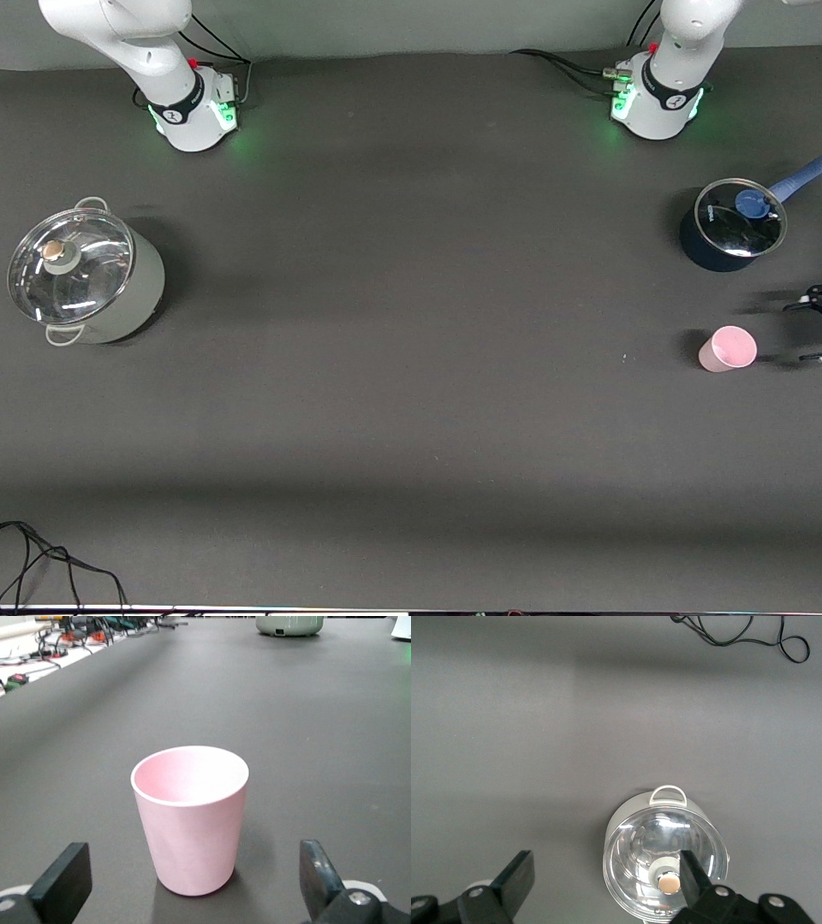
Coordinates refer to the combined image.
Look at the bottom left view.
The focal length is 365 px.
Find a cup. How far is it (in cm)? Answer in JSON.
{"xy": [190, 819], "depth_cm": 20.9}
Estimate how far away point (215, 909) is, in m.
0.235
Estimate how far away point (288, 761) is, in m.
0.423
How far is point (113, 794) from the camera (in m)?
0.362
